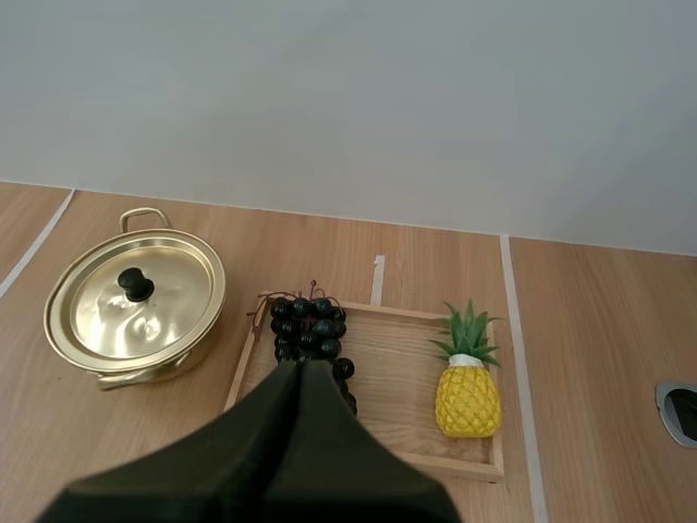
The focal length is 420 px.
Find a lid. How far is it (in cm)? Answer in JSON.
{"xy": [142, 296], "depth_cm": 40.7}
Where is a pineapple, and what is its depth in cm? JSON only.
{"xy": [468, 403], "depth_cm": 36.4}
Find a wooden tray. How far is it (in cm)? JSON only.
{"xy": [393, 386], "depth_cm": 43.0}
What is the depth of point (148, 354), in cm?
37.8
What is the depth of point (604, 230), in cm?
53.8
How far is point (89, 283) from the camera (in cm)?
42.6
